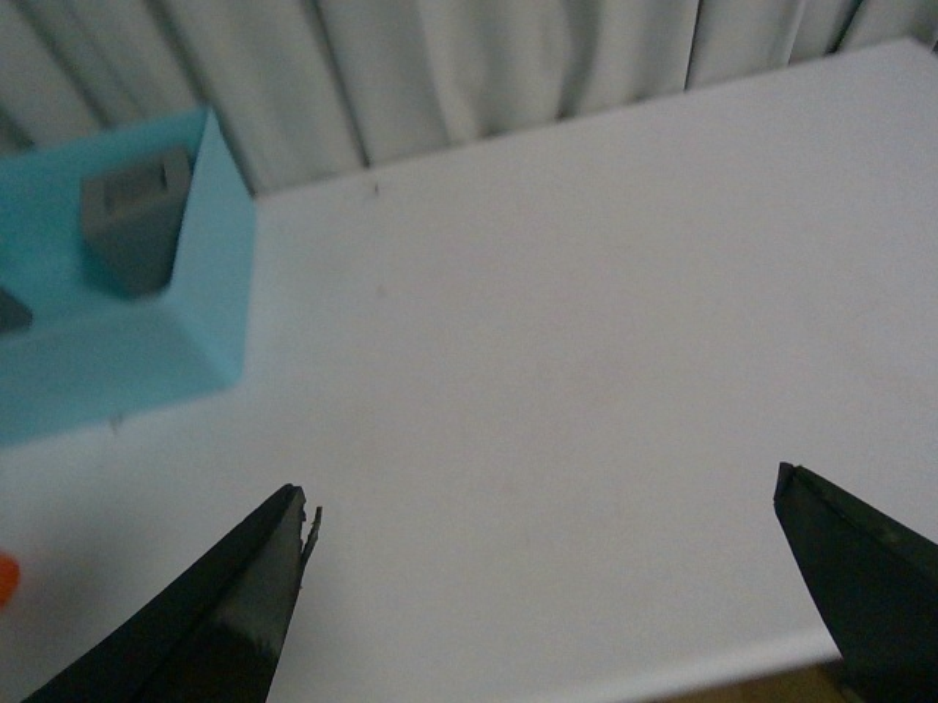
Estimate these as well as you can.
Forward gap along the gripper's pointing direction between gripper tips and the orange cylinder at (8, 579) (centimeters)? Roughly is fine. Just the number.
17
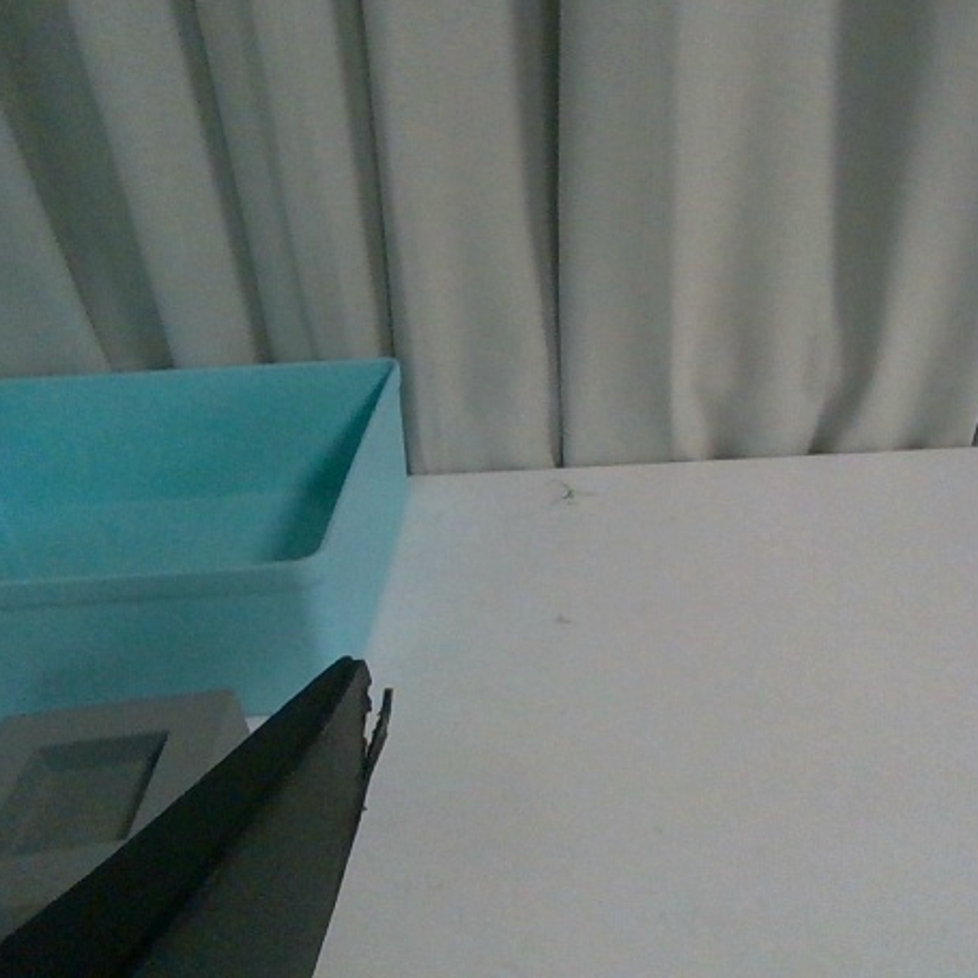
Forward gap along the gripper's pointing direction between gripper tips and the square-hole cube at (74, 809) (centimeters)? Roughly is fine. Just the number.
14
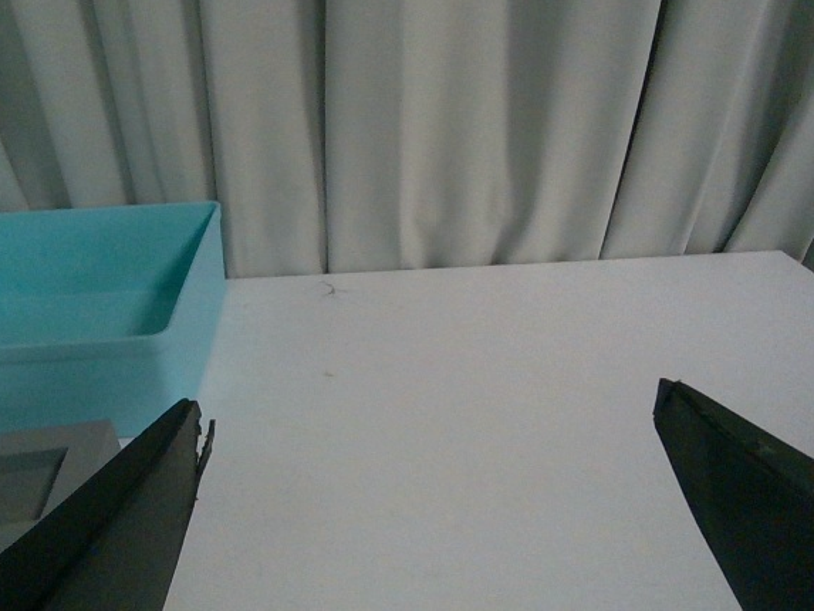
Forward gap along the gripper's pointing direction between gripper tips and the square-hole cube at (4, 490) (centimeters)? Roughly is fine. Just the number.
15
